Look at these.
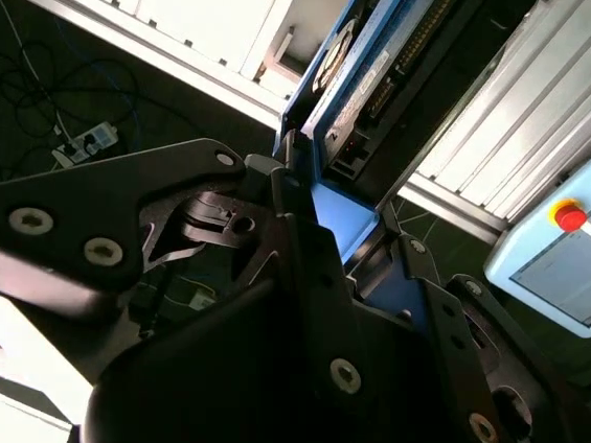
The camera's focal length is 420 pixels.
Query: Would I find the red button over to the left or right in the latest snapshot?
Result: right
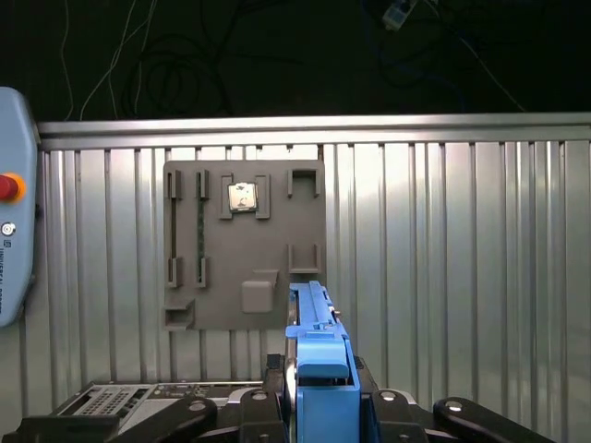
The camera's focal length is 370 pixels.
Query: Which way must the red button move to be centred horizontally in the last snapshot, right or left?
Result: right
